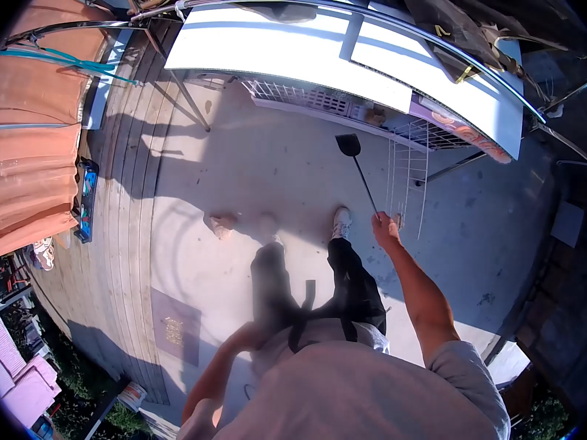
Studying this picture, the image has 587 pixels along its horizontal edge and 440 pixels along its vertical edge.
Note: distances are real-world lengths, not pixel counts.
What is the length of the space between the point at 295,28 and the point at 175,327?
2160 millimetres

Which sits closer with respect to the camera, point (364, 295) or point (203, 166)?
point (364, 295)

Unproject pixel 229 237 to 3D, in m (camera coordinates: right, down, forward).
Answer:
(-0.388, 0.103, 1.330)

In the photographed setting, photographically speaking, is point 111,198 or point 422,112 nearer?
point 422,112

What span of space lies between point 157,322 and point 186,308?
0.457m

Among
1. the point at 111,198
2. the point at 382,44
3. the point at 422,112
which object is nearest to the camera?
the point at 382,44

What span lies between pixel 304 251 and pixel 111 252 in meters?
1.468

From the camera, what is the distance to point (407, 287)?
1.442 feet

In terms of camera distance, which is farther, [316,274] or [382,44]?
[316,274]

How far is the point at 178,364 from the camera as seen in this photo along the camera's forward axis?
1.757 metres

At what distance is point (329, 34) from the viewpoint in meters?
0.415

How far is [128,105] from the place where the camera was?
1.060 m

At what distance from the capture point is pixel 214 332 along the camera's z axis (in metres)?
1.629

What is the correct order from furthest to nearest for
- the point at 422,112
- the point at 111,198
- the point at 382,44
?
the point at 111,198 > the point at 422,112 > the point at 382,44

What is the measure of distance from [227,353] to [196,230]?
105.8 cm

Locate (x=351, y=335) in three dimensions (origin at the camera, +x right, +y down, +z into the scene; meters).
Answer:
(0.127, 0.257, 0.441)

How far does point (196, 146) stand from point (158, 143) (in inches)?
11.69

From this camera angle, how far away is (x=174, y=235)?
1392 mm

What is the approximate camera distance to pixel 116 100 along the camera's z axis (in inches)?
40.87

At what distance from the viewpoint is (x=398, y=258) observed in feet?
1.630

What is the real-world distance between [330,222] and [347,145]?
571 mm

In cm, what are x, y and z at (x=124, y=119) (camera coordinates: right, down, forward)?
(-112.8, -66.1, 107.9)

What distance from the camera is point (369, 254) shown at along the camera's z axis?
4.265ft
